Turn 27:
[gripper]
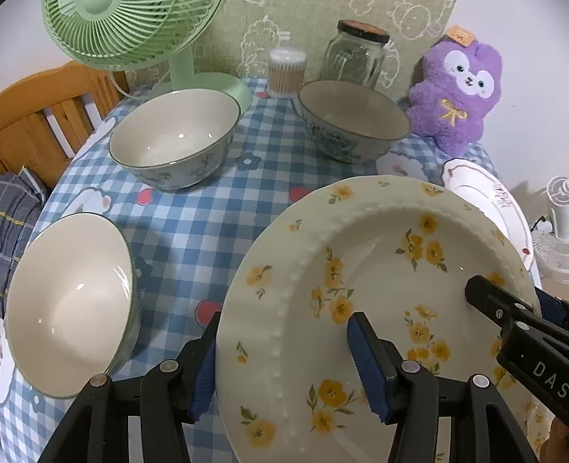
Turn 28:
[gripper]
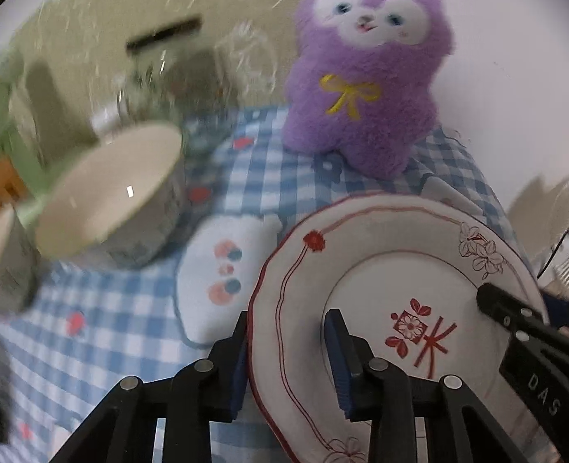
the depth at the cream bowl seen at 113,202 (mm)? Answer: 171
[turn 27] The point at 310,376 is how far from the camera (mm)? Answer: 96
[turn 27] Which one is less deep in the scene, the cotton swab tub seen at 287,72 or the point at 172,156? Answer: point at 172,156
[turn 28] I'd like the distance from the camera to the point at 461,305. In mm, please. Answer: 124
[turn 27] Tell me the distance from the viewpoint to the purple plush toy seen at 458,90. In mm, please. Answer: 260
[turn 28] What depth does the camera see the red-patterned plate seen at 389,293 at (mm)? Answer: 133
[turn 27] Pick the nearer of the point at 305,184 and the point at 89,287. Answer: point at 89,287
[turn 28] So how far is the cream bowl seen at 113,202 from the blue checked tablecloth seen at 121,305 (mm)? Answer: 83
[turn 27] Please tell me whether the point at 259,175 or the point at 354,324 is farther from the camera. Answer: point at 259,175
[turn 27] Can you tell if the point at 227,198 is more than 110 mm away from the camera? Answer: yes
